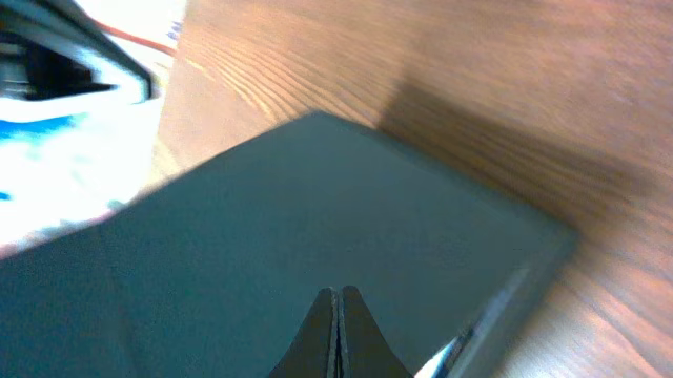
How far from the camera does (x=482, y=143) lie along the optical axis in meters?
0.27

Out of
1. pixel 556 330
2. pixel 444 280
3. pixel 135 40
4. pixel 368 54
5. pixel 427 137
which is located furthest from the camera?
pixel 135 40

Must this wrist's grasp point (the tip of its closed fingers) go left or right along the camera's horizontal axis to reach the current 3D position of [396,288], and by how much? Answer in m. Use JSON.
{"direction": "right", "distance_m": 0.034}

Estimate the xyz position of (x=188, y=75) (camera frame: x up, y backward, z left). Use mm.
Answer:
(236, -713, 304)

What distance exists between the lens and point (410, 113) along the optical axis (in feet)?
1.05

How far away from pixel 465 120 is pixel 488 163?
0.04 meters

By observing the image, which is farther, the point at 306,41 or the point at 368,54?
the point at 306,41

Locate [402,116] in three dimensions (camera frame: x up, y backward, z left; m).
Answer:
(0.069, -0.328, -0.066)

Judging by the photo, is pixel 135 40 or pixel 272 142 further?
pixel 135 40

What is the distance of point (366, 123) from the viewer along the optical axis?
35.8 centimetres

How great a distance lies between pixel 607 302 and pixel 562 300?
24mm

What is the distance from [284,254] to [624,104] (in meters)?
0.23

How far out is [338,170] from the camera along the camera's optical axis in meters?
0.26

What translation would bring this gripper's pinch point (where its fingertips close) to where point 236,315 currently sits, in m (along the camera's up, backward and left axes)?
(-0.034, -0.089, 0.052)

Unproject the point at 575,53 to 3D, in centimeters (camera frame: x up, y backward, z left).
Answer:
(9.2, -23.1, -16.6)

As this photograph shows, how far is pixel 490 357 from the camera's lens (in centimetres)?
25.0

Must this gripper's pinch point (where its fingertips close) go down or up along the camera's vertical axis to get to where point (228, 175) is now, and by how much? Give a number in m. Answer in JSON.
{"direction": "up", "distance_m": 0.044}

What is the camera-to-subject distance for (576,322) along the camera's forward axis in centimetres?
22.0

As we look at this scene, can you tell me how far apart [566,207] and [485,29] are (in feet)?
0.50

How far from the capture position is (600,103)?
219mm

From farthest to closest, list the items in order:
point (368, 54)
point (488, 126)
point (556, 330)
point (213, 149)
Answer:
1. point (213, 149)
2. point (368, 54)
3. point (488, 126)
4. point (556, 330)

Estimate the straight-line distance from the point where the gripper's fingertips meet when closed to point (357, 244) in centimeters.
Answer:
11.2

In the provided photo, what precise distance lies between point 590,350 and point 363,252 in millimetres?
160

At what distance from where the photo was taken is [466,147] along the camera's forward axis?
28.1cm

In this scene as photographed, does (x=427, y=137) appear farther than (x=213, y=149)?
No

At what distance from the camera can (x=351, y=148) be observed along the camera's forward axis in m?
0.27

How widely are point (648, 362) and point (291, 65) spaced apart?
0.44 meters
